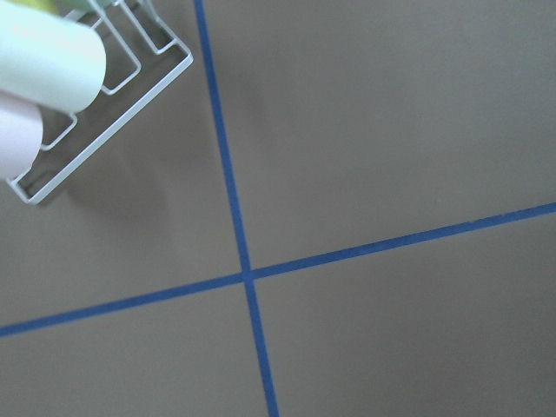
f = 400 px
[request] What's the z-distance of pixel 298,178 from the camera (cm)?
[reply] 42.1 centimeters
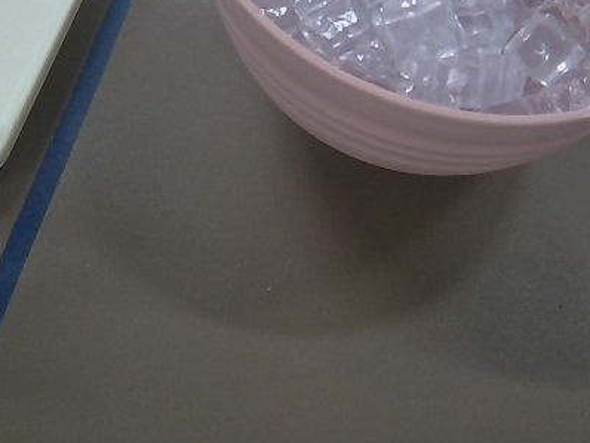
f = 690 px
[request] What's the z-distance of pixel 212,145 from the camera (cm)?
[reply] 31.0 centimeters
